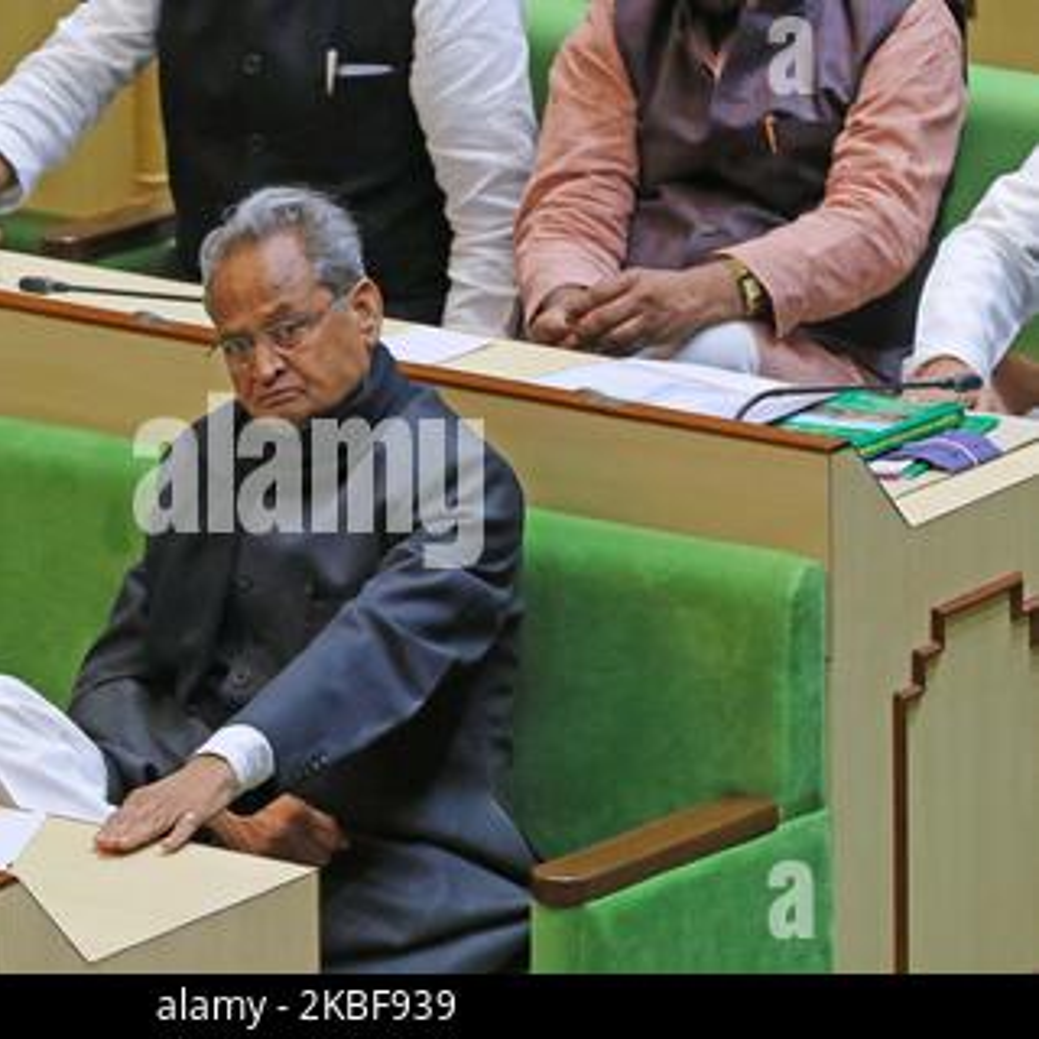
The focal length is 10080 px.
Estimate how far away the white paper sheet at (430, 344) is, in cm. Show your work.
Edge pixels: (383, 335), (488, 345)
True span parallel to the image plane ≈ 11.3 cm
Span in the image = sqrt((488 - 383)^2 + (345 - 335)^2) = 105 px
Depth = focal length * true span / span in the image = 10080 * 11.3 / 105 = 1084.8 cm
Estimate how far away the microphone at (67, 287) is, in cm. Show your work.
Edge pixels: (16, 285), (202, 296)
True span parallel to the image plane ≈ 20.5 cm
Span in the image = sqrt((202 - 16)^2 + (296 - 285)^2) = 186 px
Depth = focal length * true span / span in the image = 10080 * 20.5 / 186 = 1111.0 cm
